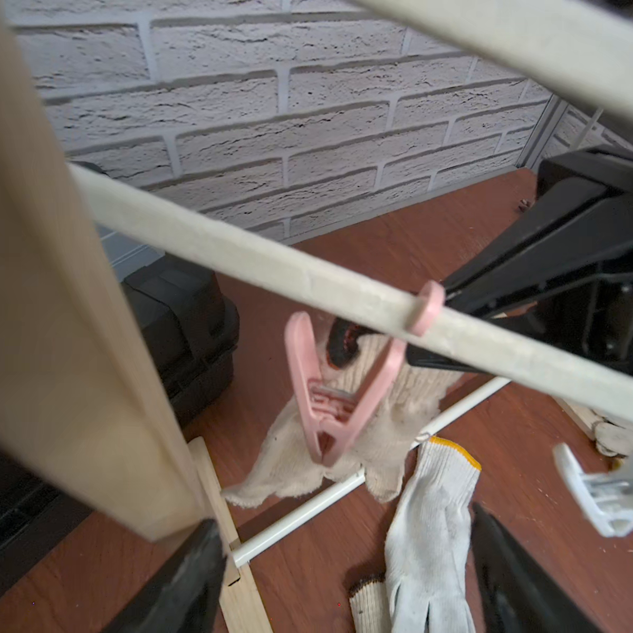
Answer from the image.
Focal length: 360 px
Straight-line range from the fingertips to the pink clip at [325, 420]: 31mm.
